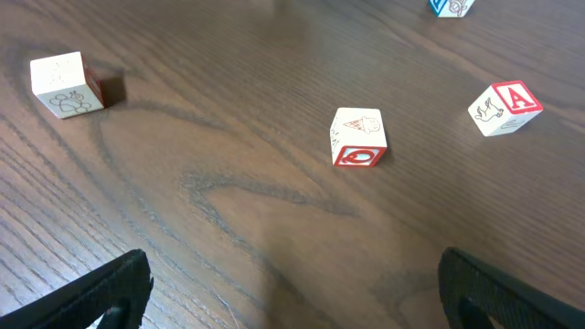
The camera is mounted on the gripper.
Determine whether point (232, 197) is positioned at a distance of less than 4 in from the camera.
no

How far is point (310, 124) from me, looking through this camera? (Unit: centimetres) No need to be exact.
approximately 23 cm

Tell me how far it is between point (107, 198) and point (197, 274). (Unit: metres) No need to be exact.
approximately 0.08 m

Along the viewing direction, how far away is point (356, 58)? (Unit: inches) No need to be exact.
approximately 10 in

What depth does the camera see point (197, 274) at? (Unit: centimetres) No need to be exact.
approximately 17 cm

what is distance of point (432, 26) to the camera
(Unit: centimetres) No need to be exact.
approximately 30 cm

